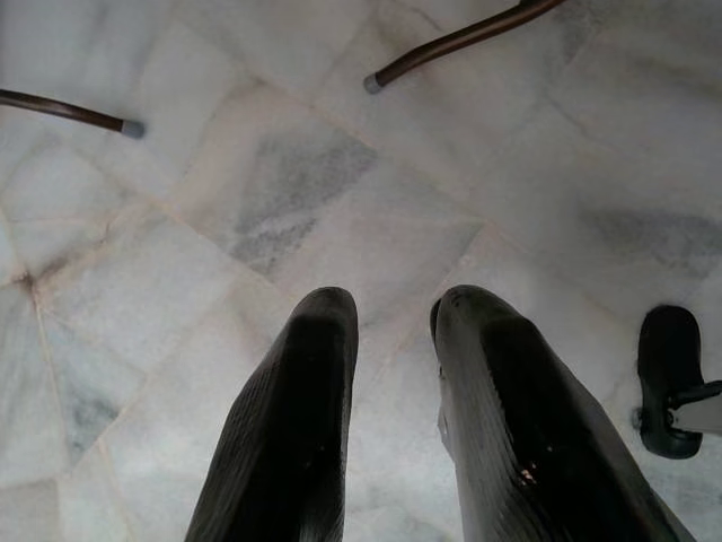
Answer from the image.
Question: What's the depth of the point at column 635, row 474 in this frame?
Answer: I'd say 60 mm.

Question: how far the point at column 159, row 501 from the point at column 275, row 211
Answer: About 474 mm apart.

Question: Looking at this photo, what's the depth of the point at column 605, row 52?
Answer: Approximately 655 mm.

Question: Estimate how far from the lens the point at column 275, row 211 is.
Answer: The camera is 690 mm from the point at column 275, row 211.

Question: Estimate the distance between the camera and the point at column 426, row 455.
Answer: Somewhere near 639 mm.

Question: Range to the point at column 377, row 282?
Answer: Around 664 mm.

